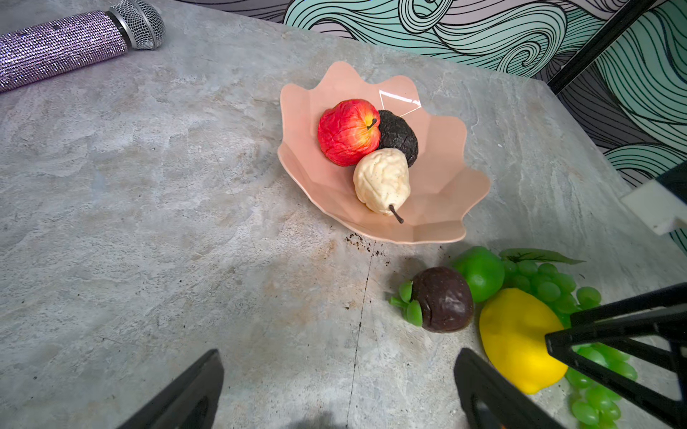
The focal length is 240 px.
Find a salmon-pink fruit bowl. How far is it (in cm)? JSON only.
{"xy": [442, 186], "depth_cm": 31.3}
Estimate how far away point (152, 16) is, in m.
0.307
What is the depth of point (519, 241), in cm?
34.9
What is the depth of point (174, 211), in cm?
24.1
